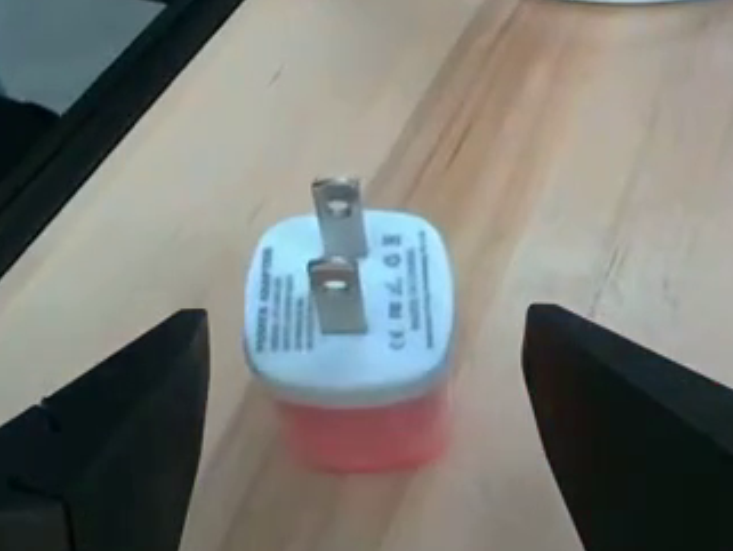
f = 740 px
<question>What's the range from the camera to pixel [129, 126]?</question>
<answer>about 18.2 cm</answer>
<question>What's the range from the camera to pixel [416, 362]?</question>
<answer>about 10.3 cm</answer>
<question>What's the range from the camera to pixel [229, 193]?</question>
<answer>about 16.5 cm</answer>
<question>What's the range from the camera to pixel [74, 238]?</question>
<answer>about 16.2 cm</answer>
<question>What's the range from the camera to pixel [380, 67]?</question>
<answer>about 18.4 cm</answer>
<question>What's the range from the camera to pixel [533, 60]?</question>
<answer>about 18.0 cm</answer>
